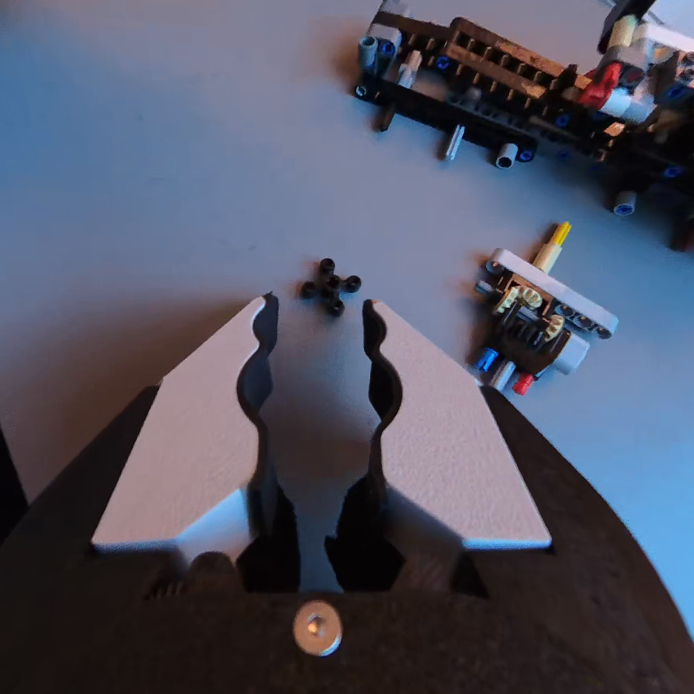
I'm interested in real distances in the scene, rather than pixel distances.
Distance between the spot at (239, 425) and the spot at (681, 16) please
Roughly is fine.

Approximately 12 in

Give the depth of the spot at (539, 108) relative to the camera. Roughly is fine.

Approximately 7 in

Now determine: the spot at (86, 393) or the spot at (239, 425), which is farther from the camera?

The spot at (86, 393)

